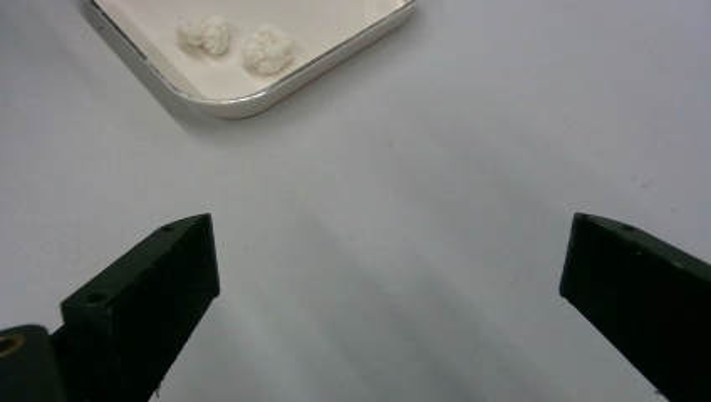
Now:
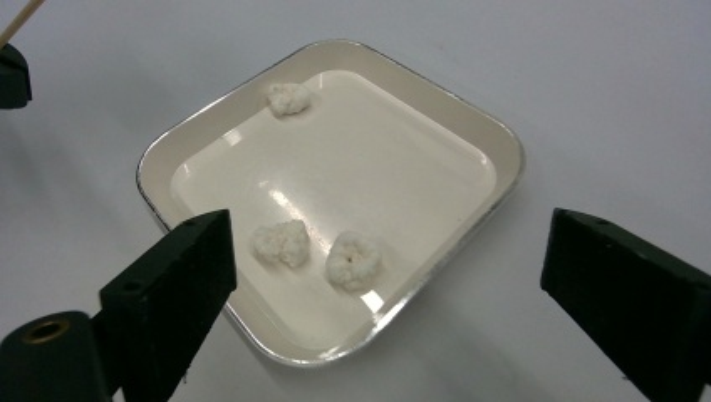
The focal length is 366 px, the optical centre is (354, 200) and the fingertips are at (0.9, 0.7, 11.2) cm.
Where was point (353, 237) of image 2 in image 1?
[269, 27]
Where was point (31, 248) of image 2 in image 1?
out of view
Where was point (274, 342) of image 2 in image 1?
[186, 92]
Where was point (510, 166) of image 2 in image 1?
out of view
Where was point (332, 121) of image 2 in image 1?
out of view
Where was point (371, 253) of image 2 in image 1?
[282, 41]
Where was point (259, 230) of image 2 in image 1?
[184, 16]
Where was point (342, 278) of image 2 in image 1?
[255, 58]
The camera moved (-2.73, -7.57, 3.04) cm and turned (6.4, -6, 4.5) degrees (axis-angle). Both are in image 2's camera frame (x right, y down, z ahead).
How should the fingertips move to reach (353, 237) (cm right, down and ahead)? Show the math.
In image 1: (269, 27)
Lens distortion: small
Corrected for the turn = (269, 27) rotated by (-6.4, 6, -4.5) degrees = (300, 83)
Disparity in y = 83 − 237 = -154 px
Pixels from centre = 83 − 200 = -117 px
Depth = (focal length × move down − pixels from centre × move ahead) / disparity = (366 × (-7.57) − (-117) × 3.04) / (-154) = (-2770.62 − (-355.68)) / (-154) = -2414.94 / (-154) = 15.7 cm
Right of the camera = (x − centre x) × depth / focal length = (353 − 354) × 15.7 / 366 = 0.0 cm
Down from the camera = (y − centre y) × depth / focal length = (237 − 200) × 15.7 / 366 = 1.6 cm
Offset = (right, down, depth) − fingertips = (0.0, 1.6, 15.7) − (0.9, 0.7, 11.2) = (-0.9, 0.9, 4.5) cm
Between the fingers? no
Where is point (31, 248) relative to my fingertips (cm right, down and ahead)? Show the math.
In image 1: out of view, so can't triangulate
Depth by eye ≈ 18.1 cm
Right of the camera ≈ -16.2 cm
Down from the camera ≈ 2.4 cm
Offset = (right, down, depth) − fingertips = (-16.2, 2.4, 18.1) − (0.9, 0.7, 11.2) = (-17.1, 1.7, 6.9) cm
Between the fingers? no
